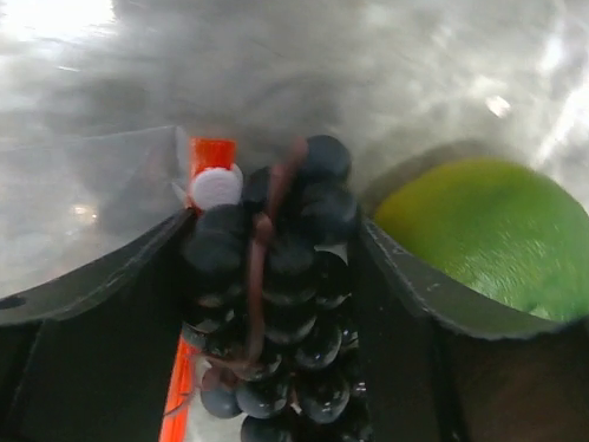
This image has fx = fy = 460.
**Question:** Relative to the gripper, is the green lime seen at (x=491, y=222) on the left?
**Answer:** No.

